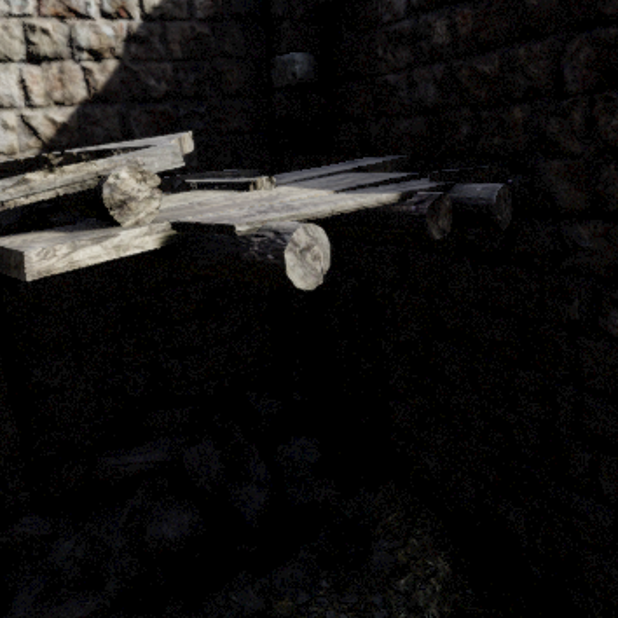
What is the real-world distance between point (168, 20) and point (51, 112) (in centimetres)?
184

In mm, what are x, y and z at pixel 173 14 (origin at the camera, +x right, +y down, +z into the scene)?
(-1679, -3673, 6587)

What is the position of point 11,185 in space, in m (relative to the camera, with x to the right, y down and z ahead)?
(-1.31, -0.56, 2.42)

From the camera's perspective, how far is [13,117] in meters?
5.96

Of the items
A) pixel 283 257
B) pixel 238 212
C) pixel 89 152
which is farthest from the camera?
pixel 89 152

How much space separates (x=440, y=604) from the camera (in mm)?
5817

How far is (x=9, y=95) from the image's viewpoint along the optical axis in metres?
5.89

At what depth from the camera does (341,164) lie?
4.88 metres

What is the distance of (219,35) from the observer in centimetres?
694

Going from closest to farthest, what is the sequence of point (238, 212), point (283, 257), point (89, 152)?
point (283, 257), point (238, 212), point (89, 152)

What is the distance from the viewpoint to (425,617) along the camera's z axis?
5.72 m

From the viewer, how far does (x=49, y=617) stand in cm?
575

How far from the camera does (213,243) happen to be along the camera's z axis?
104 inches

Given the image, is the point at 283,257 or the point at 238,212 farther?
the point at 238,212

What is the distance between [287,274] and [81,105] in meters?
5.19

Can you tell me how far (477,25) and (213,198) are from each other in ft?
9.95

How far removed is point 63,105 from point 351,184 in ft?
13.6

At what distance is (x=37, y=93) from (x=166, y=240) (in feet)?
14.8

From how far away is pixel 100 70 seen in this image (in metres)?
6.31

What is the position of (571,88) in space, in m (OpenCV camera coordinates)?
(2.03, -1.73, 4.16)

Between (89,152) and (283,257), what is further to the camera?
(89,152)

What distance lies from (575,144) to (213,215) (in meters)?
3.04
